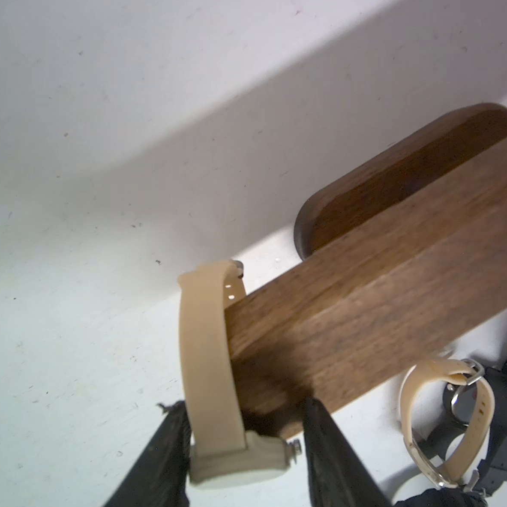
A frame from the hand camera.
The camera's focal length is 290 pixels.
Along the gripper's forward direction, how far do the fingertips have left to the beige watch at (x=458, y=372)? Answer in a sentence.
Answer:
For the fingertips to be even with the beige watch at (x=458, y=372), the arm must advance 2.6 inches.
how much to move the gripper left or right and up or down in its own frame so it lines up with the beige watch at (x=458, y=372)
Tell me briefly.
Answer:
The gripper should go 5.1 inches right and 2.2 inches down.
